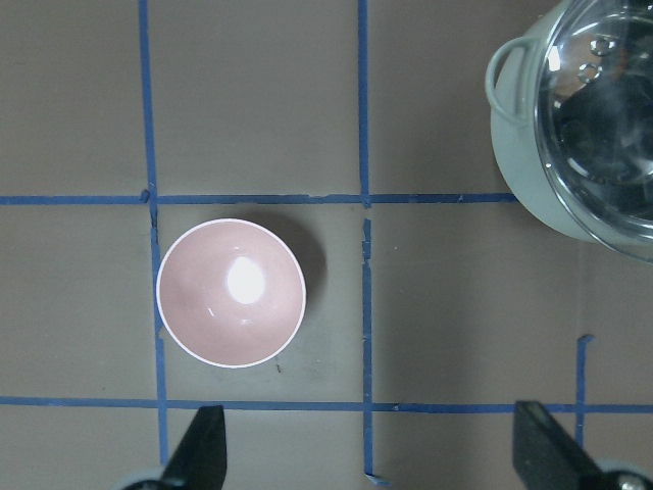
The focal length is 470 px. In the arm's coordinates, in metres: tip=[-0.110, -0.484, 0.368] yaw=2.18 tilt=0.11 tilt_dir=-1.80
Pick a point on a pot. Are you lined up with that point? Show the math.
Pot: at (569, 97)
Spot straight below the gripper: (368, 287)
Gap right in the image: about 0.201 m
Gap up in the image: about 0.190 m
Image right, in the arm's axes = (cos(yaw), sin(yaw)) = (cos(2.18), sin(2.18)) = (-0.572, 0.820)
Image up, in the arm's axes = (-sin(yaw), cos(yaw)) = (-0.820, -0.572)
Move = gap right * image right + gap up * image up = 0.201 * (-0.572, 0.820) + 0.190 * (-0.820, -0.572) = (-0.271, 0.056) m
Target = tip + move = (-0.110, -0.484) + (-0.271, 0.056) = (-0.381, -0.428) m
Length of the move = sqrt((-0.271)^2 + 0.056^2) = 0.277 m
Lined up (within 0.02 m)? 0.277 >= 0.02, so no
